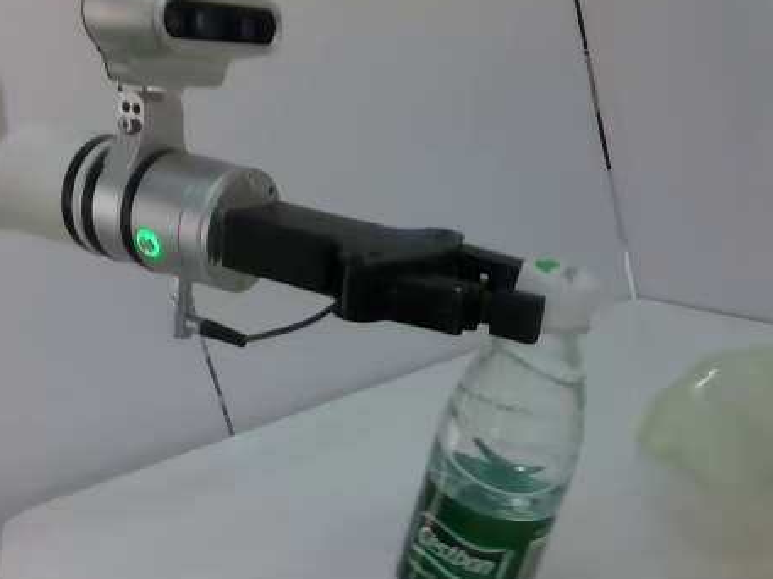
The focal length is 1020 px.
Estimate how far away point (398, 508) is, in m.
0.646
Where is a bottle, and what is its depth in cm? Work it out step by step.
Location: (508, 437)
Endpoints: (435, 442), (567, 488)
Size in pixels = sqrt((567 - 435)^2 + (488 - 442)^2) = 140 px
True size: about 5.8 cm
Distance = focal length * true size / size in pixels = 1020 * 5.8 / 140 = 42.3 cm
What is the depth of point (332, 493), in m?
0.696
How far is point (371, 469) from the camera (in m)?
0.723
